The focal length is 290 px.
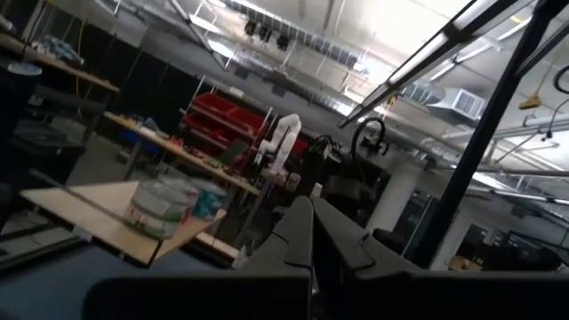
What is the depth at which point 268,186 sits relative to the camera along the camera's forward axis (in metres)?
2.80

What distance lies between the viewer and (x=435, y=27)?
2.82m

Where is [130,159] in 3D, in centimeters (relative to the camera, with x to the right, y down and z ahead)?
(-176.1, -3.5, 323.2)

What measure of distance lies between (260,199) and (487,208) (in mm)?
3771

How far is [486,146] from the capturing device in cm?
74.2

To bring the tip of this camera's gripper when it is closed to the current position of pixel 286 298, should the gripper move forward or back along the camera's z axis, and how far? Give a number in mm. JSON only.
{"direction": "back", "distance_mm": 74}

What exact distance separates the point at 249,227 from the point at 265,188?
474 millimetres

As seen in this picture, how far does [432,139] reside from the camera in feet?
14.52

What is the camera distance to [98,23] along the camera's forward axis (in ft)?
15.16

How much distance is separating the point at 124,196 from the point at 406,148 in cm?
476.3

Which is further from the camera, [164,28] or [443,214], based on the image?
[164,28]

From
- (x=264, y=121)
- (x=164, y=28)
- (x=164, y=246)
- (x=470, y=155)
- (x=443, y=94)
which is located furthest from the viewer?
(x=164, y=28)

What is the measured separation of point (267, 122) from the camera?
3.96 meters

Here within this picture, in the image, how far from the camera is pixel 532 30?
75.1cm

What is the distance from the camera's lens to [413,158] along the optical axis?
4691mm

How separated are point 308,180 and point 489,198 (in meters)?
4.82

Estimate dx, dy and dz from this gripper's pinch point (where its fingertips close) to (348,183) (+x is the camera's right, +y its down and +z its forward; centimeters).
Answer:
(7.9, 1.1, 30.6)

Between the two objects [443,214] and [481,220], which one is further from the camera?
[481,220]

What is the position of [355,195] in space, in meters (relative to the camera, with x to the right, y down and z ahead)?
(0.096, 0.045, 0.401)

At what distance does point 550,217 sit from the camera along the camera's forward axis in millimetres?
4313

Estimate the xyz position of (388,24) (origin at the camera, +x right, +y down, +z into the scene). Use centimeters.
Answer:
(111.7, -150.3, 310.9)

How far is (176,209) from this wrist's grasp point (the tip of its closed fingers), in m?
0.38

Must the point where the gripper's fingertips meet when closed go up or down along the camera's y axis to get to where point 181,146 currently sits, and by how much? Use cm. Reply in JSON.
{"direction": "up", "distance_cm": 19.5}

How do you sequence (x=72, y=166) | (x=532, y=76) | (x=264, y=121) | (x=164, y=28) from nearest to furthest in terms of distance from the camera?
(x=72, y=166) < (x=532, y=76) < (x=264, y=121) < (x=164, y=28)

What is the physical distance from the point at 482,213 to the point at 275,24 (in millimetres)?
4183

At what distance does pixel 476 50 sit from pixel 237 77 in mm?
3351

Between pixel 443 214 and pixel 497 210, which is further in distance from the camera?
pixel 497 210
